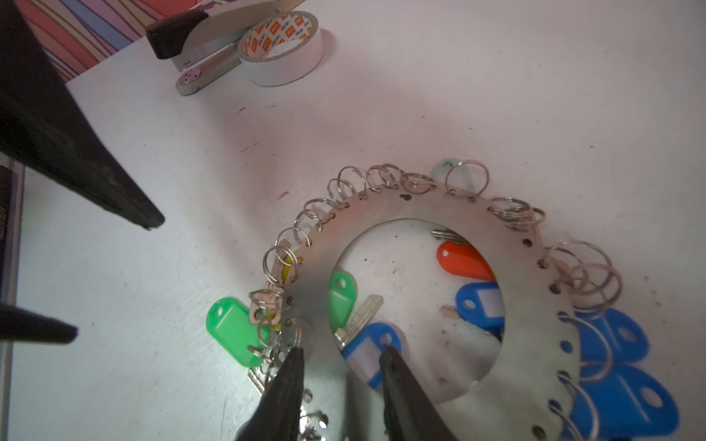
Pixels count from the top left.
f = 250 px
If the end effector travels 20 cm straight along where it's pointed, does it stop short of the white tape roll? yes
Fingertips to the stapler: how far? I need it in centimeters. Leave out the unit. 32.6
how far left right up down to get on the white tape roll
I need it in centimeters. left by 6.0, then up by 13.6
